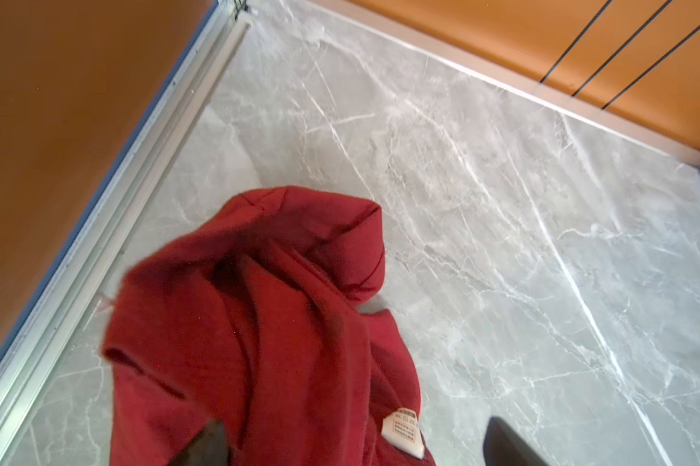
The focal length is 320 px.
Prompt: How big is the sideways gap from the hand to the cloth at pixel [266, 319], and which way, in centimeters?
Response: Left by 4.1 cm

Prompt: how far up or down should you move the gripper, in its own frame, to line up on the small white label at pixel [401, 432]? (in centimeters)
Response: Down by 7.1 cm

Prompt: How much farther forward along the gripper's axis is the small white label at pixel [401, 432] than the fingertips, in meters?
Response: Roughly 0.053 m

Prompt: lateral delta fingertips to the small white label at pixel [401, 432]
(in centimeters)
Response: Right by 2.4 cm

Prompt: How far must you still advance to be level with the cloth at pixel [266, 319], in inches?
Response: Roughly 2.3 in

